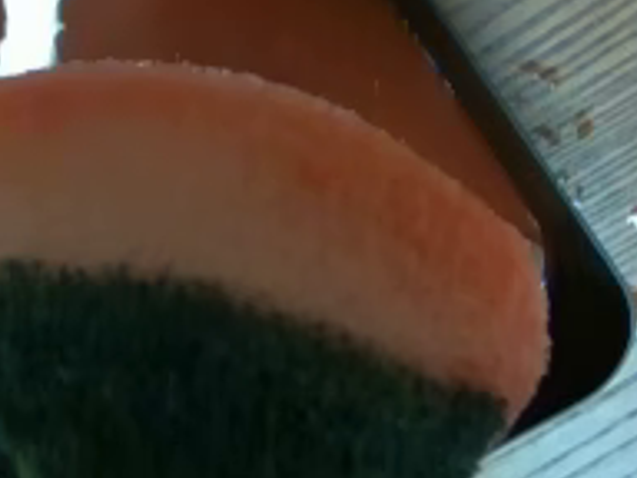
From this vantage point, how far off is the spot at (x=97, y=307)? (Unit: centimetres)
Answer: It's 6.6 centimetres away.
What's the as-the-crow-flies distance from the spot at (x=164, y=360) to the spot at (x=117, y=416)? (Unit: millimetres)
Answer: That's roughly 5 millimetres.
